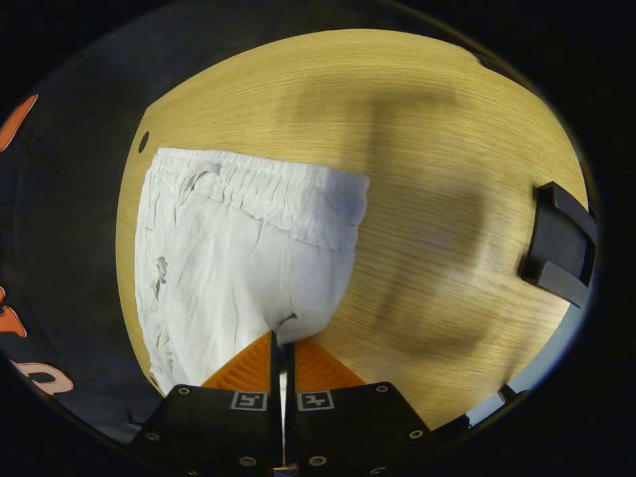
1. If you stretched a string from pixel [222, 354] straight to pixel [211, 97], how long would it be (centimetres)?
34.2 cm
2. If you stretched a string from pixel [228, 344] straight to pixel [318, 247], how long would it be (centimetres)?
13.0 cm
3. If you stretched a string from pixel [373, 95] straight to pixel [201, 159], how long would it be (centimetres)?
17.4 cm
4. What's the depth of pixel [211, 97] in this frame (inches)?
7.5 in
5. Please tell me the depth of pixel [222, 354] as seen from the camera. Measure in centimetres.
15.6 cm
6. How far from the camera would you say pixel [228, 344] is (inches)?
6.0 in
